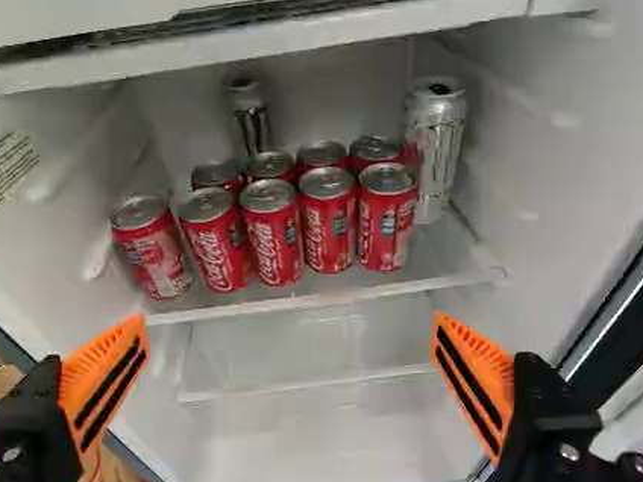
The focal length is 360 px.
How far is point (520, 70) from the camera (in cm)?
30.0
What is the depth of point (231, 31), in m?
0.217
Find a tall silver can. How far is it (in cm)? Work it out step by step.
Location: (434, 146)
Edge pixels: (435, 76), (435, 220)
Size in the image = 220 - 76 = 144 px
True size ≈ 15.6 cm
Distance = focal length · true size / size in the image = 360 · 15.6 / 144 = 39.0 cm
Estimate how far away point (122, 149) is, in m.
0.412
